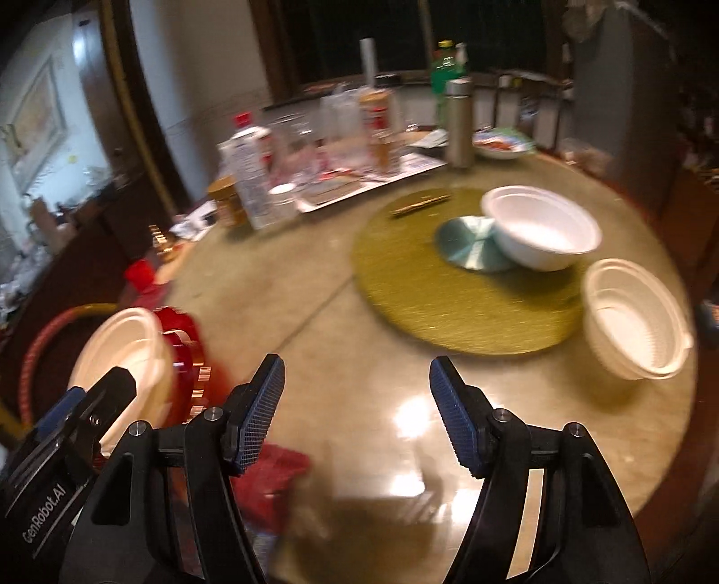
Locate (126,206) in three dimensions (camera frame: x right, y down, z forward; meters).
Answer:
(-1.110, -0.422, 0.950)

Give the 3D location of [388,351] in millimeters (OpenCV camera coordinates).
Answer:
(32, 57, 268)

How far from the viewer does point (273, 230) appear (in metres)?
0.45

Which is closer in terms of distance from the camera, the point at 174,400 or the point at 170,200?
the point at 174,400

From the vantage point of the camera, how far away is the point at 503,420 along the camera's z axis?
7.1 cm

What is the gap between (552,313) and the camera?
23.8 cm

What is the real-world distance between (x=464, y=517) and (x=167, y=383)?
9.68 inches

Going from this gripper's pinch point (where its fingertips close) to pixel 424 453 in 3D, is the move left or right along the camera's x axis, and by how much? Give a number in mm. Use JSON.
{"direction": "right", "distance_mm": 55}

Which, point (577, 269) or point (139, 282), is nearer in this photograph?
point (577, 269)

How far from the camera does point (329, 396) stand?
24.3 centimetres

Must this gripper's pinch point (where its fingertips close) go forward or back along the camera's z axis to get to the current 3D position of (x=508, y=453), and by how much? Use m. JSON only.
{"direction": "back", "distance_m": 0.071}

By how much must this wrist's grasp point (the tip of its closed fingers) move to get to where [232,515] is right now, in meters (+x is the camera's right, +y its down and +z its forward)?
(-0.029, 0.013, -0.087)

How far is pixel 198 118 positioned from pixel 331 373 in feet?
5.91

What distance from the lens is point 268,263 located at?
0.40 metres

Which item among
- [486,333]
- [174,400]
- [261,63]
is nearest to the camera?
[174,400]

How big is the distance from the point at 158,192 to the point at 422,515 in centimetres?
174.6

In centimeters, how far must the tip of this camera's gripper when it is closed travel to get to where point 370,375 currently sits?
13.1

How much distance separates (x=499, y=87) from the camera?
1.00m

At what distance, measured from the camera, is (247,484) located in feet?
0.58

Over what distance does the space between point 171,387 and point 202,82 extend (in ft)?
5.84

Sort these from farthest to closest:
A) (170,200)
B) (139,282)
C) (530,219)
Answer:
(170,200)
(139,282)
(530,219)

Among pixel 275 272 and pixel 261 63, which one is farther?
pixel 261 63

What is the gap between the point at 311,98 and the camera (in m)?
1.22

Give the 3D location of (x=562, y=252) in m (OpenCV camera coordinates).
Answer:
(0.198, -0.039, 0.210)

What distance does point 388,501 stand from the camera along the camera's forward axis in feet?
0.56

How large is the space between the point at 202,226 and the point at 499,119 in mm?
1485

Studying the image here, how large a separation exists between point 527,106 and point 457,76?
0.71m
